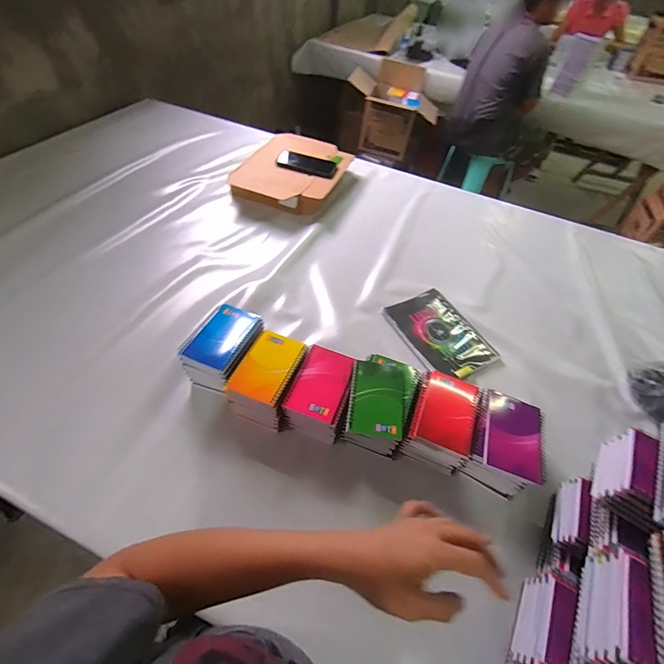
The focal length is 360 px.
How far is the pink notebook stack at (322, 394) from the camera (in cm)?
61.7
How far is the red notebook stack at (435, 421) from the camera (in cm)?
60.1
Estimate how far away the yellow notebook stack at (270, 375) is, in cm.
62.4
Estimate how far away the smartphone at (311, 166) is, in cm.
107.7
